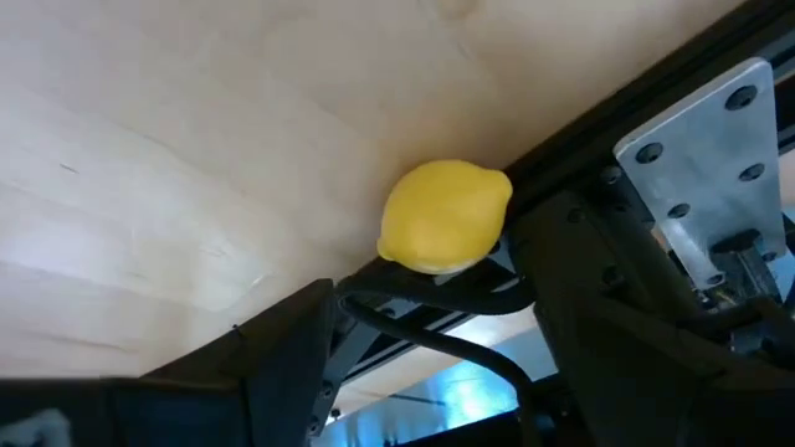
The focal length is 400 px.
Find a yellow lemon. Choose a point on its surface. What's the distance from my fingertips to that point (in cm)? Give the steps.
Where the fingertips would meet: at (439, 293), depth ≈ 10.9 cm
Yellow lemon: at (445, 206), depth ≈ 15.7 cm
Forward = object depth - fingertip depth = 15.7 - 10.9 = 4.8 cm
Right of the fingertips ≈ 0.7 cm
Down from the fingertips ≈ -2.6 cm
Distance = √(forward² + right² + down²) = √(4.8² + 0.7² + (-2.6)²) = 5.5 cm
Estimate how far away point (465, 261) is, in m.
0.159
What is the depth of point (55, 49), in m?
0.114
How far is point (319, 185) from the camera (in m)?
0.180
